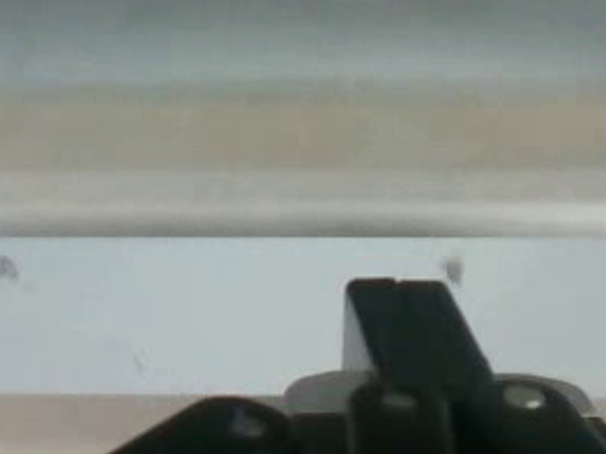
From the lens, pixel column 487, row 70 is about 40.4 centimeters away.
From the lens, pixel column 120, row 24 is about 40.3 centimeters away.
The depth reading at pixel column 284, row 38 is 40.4 centimeters.
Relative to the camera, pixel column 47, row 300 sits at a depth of 39.4 centimeters.
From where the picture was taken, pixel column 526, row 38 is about 40.6 centimeters away.
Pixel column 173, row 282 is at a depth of 39.6 centimeters.
